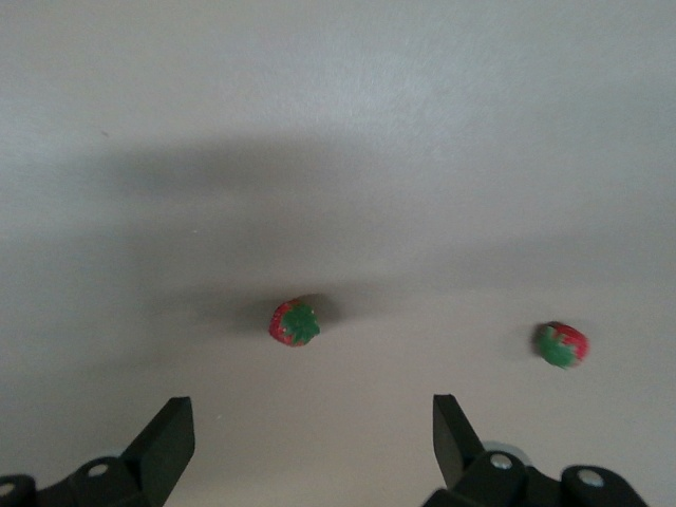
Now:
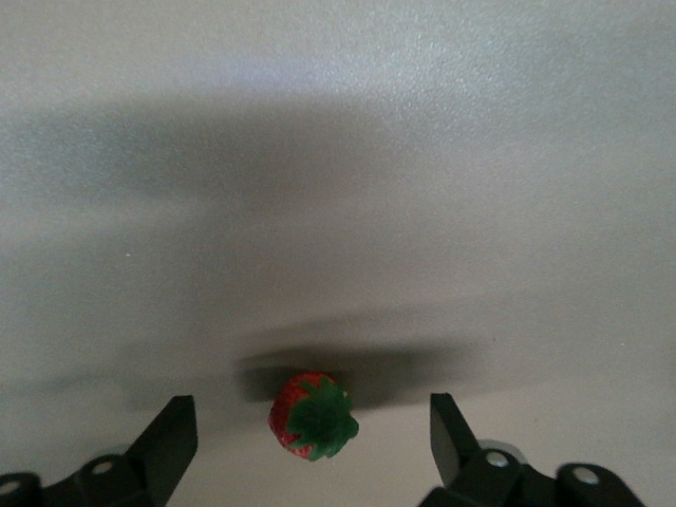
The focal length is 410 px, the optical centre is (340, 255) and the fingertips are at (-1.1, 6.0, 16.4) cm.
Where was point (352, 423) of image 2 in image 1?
[315, 326]
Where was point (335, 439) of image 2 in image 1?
[306, 333]
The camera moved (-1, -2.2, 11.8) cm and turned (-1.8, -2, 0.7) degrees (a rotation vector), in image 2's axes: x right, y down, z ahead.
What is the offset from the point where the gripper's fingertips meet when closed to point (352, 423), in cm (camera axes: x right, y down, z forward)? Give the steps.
Same point in image 1: (315, 326)
Lens distortion: small
With the camera's turn undone = (315, 326) rotated by (1.8, 2, -0.7) degrees = (330, 313)
Shift in y = 313 - 423 = -110 px
Pixels from centre = 313 - 255 = 58 px
Depth = (focal length * move down - pixels from centre * move ahead) / shift = (410 * (-2.2) - 58 * 11.8) / (-110) = (-902 - 684.4) / (-110) = -1586.4 / (-110) = 14.4 cm
Right of the camera = (x - centre x) * depth / focal length = (352 - 340) * 14.4 / 410 = 0.4 cm
Down from the camera = (y - centre y) * depth / focal length = (423 - 255) * 14.4 / 410 = 5.9 cm
From the fingertips = (right, down, depth) - fingertips = (0.4, 5.9, 14.4) - (-1.1, 6.0, 16.4) = (1.5, -0.1, -2.0) cm
Between the fingers? yes
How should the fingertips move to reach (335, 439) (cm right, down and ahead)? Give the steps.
Same point in image 1: (306, 333)
Lens distortion: small
With the camera's turn undone = (306, 333) rotated by (1.8, 2, -0.7) degrees = (321, 320)
Shift in y = 320 - 439 = -119 px
Pixels from centre = 320 - 255 = 65 px
Depth = (focal length * move down - pixels from centre * move ahead) / shift = (410 * (-2.2) - 65 * 11.8) / (-119) = (-902 - 767) / (-119) = -1669 / (-119) = 14.0 cm
Right of the camera = (x - centre x) * depth / focal length = (335 - 340) * 14.0 / 410 = -0.2 cm
Down from the camera = (y - centre y) * depth / focal length = (439 - 255) * 14.0 / 410 = 6.3 cm
From the fingertips = (right, down, depth) - fingertips = (-0.2, 6.3, 14.0) - (-1.1, 6.0, 16.4) = (0.9, 0.3, -2.4) cm
Between the fingers? yes
